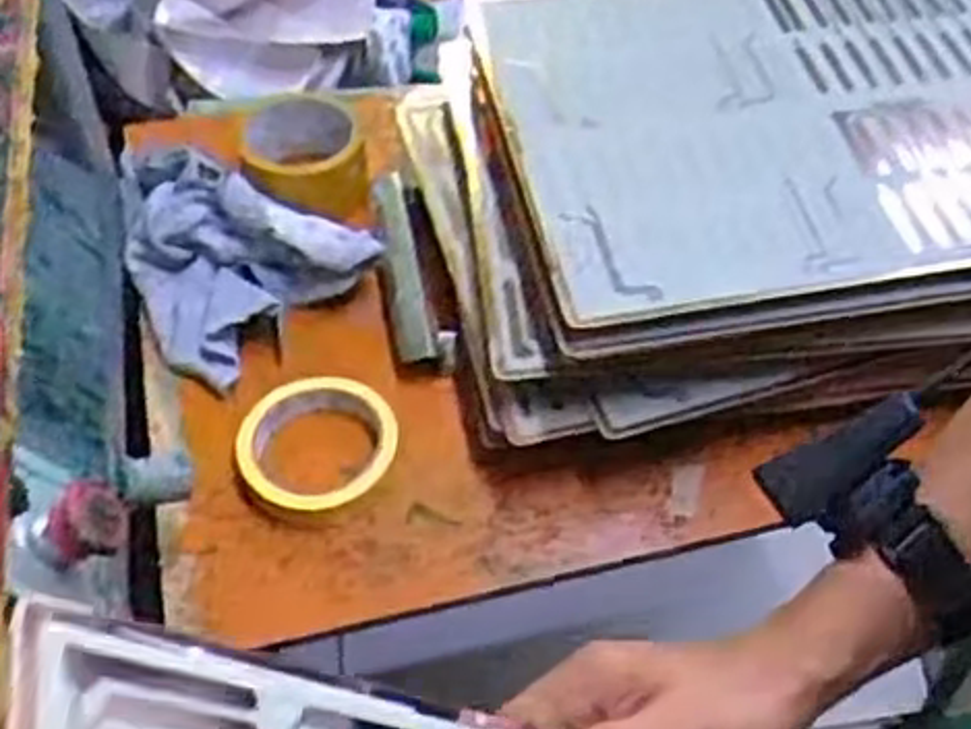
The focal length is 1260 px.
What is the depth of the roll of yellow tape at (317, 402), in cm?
78.4
